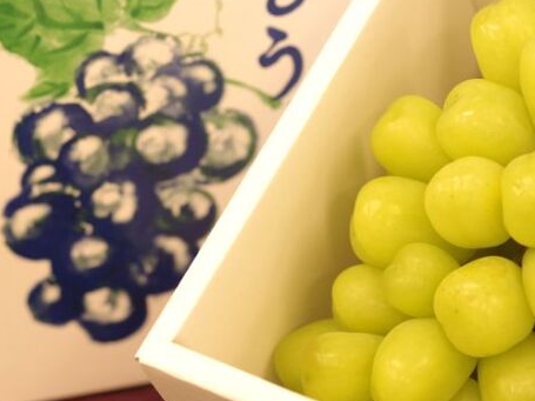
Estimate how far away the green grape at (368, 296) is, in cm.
50.3
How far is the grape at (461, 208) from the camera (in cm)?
47.3
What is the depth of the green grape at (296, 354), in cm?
48.7
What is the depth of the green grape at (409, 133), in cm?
50.3
